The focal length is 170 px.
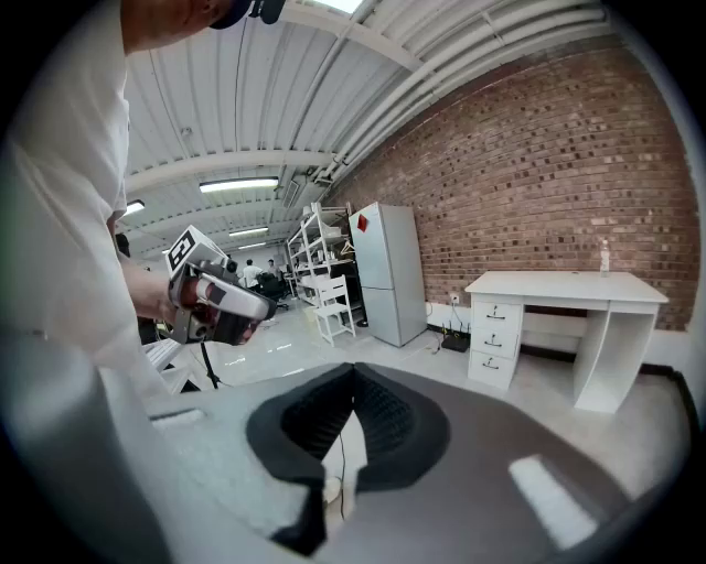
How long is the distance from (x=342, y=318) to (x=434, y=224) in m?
1.99

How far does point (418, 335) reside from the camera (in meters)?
1.95

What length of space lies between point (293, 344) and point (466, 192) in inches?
113.13

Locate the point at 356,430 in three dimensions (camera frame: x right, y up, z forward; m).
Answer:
(0.029, -1.032, 0.926)

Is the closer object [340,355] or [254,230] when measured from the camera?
[340,355]

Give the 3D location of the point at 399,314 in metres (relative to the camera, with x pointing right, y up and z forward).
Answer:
(0.505, -0.359, 1.731)

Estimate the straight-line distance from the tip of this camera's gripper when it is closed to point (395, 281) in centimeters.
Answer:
163.0

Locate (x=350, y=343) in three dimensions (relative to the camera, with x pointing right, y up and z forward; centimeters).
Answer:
(-3.2, -82.6, 213.7)

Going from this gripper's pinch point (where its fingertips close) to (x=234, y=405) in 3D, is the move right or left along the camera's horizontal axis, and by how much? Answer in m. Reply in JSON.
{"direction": "left", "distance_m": 0.042}

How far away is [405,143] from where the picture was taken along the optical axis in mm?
1644

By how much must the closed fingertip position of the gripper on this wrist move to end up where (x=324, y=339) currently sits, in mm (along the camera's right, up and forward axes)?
(-399, -810, 2244)

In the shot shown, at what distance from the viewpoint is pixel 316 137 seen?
2.04 m

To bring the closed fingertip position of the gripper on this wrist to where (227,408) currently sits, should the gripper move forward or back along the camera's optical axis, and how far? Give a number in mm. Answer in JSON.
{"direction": "back", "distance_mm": 59}

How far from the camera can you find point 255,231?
5017 mm

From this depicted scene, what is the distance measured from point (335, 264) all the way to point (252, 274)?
131.94 inches

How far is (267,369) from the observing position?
1784 millimetres

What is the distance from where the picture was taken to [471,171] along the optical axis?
3.869 feet

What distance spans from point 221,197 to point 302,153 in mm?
2270

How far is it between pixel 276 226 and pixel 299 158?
3.54 meters

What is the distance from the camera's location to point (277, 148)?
2069 mm

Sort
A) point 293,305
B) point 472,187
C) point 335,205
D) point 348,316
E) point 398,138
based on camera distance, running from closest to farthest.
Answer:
1. point 472,187
2. point 398,138
3. point 348,316
4. point 335,205
5. point 293,305

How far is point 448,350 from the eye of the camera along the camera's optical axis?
59.27 inches

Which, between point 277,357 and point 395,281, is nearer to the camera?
point 395,281

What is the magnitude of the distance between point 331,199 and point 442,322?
3.21 m

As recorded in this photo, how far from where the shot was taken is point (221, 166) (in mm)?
1785

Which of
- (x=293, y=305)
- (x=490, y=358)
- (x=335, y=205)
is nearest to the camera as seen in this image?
(x=490, y=358)
